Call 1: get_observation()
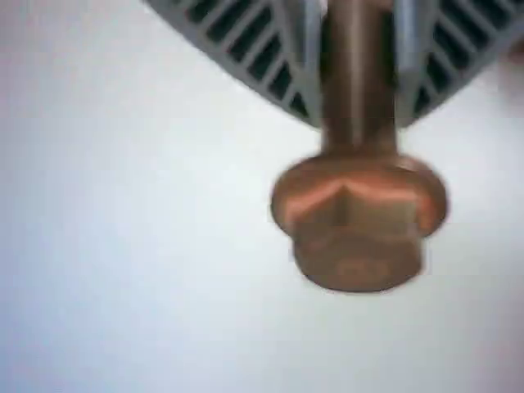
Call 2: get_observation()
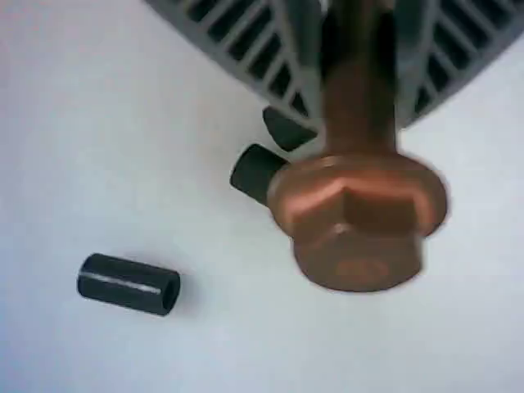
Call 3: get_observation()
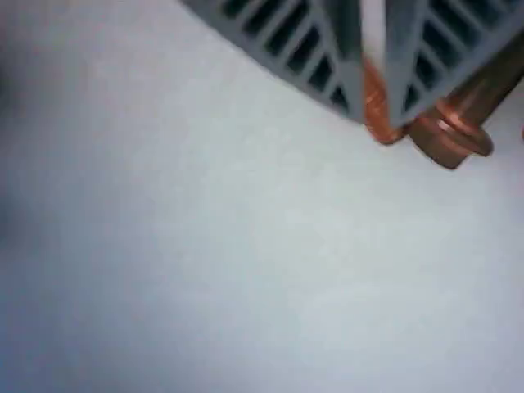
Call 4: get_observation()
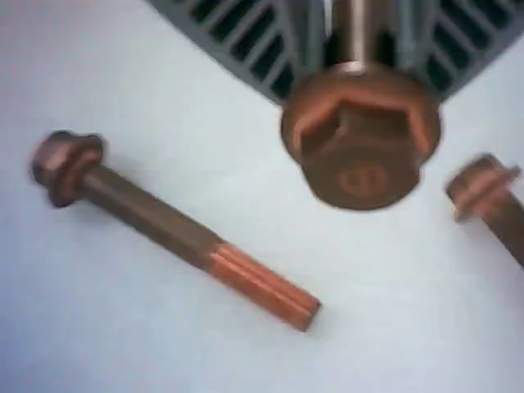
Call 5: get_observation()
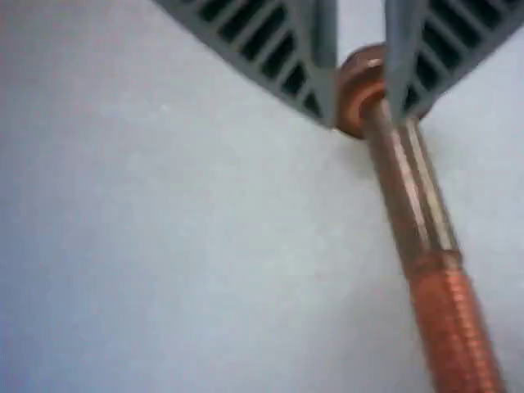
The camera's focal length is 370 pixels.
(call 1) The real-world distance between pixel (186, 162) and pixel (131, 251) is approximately 0.048 m.
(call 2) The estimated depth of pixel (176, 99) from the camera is 0.271 m.
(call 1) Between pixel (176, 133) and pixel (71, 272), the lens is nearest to pixel (176, 133).
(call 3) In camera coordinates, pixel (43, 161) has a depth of 0.190 m.
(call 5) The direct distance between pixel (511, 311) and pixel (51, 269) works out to 0.249 m.
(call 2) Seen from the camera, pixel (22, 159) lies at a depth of 0.245 m.
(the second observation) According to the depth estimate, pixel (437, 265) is 0.304 m from the camera.
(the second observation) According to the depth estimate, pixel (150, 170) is 0.263 m from the camera.
